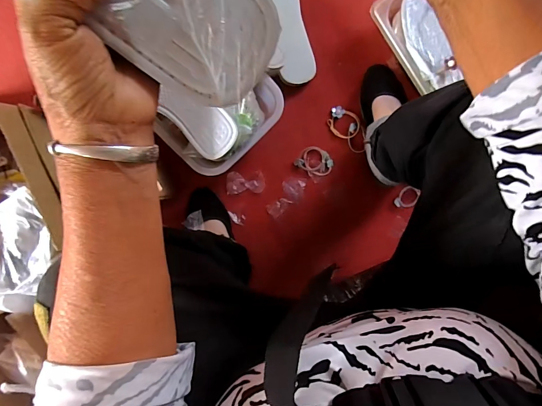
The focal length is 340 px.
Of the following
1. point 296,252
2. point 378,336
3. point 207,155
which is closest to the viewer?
point 378,336

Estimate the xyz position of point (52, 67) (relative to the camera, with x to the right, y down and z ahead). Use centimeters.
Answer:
(-11.0, -6.8, 16.9)

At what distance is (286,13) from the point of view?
2.151 feet

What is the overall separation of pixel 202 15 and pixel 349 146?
0.536 m

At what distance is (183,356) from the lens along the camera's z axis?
0.252 meters

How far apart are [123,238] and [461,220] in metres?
0.265

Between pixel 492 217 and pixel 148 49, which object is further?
pixel 492 217

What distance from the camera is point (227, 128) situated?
544 mm

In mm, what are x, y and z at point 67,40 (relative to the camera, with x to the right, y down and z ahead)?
(-100, -81, 166)

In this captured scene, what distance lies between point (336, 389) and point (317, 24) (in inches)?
25.77

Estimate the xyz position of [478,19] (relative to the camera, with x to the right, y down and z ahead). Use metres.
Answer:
(0.117, -0.104, 0.189)

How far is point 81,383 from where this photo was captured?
20.6 cm

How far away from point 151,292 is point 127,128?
0.364 ft

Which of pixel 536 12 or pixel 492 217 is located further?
pixel 492 217

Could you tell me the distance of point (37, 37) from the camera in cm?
16.0

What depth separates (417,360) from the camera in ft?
0.690

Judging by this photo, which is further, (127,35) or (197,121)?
(197,121)

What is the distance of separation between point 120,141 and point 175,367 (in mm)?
162

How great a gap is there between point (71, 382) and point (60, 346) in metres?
0.023

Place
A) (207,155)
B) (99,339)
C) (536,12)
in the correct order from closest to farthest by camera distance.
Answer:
(536,12) → (99,339) → (207,155)

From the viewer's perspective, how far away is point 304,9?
2.169 feet

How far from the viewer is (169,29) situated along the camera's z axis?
7.35 inches

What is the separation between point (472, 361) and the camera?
0.209 metres
